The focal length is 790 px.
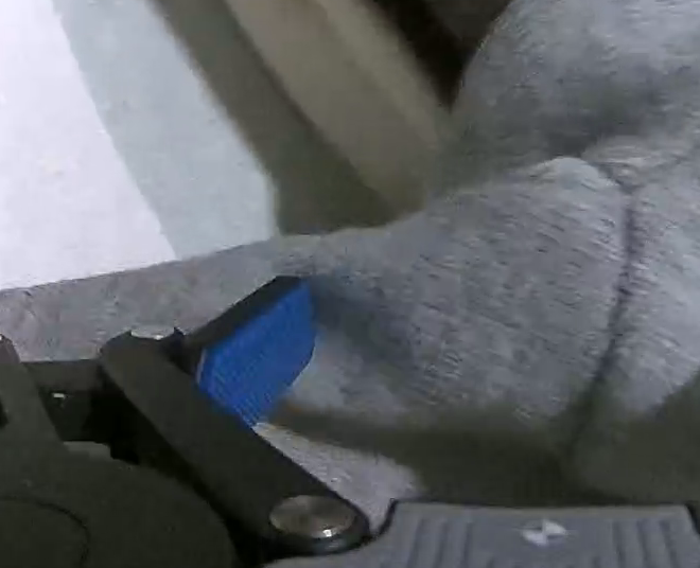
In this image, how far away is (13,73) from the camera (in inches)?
8.41

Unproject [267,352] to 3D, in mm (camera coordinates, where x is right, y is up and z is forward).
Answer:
(-13, -11, 126)

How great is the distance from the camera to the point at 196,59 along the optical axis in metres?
0.242

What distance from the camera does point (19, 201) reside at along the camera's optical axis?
203 millimetres

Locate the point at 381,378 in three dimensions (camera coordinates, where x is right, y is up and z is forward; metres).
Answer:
(0.005, -0.017, 0.141)

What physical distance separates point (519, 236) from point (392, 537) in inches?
2.96

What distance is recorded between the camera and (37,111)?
21.4 cm

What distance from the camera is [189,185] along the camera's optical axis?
0.227 m

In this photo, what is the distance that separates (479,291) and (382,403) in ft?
0.091

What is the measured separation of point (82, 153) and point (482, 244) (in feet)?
0.435

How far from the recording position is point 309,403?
0.146 meters

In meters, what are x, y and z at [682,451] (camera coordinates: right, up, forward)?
(0.057, -0.032, 0.132)

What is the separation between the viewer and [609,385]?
0.129 meters

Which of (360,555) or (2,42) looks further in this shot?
(2,42)

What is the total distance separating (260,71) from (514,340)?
0.152m

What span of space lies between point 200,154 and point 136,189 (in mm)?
24

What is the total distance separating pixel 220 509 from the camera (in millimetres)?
75

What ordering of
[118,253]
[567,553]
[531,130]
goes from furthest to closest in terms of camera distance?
[118,253] > [531,130] > [567,553]

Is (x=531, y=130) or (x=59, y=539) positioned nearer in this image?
(x=59, y=539)

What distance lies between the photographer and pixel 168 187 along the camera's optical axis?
224 millimetres

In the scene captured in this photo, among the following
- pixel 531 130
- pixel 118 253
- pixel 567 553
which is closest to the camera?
pixel 567 553

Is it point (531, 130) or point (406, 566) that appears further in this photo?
point (531, 130)

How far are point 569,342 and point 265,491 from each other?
7.0cm
